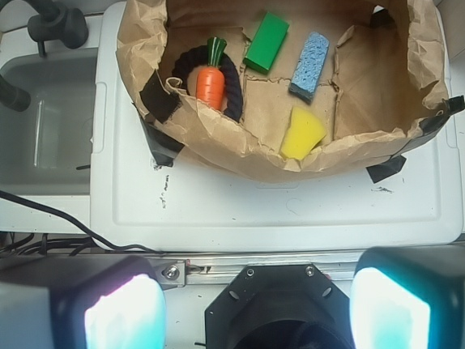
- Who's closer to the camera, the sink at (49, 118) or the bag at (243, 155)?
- The bag.
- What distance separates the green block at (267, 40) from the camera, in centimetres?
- Roughly 28.3cm.
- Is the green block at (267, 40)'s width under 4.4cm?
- Yes.
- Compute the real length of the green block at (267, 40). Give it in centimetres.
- Roughly 6.4cm.
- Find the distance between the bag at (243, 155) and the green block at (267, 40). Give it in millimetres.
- Roughly 177mm.
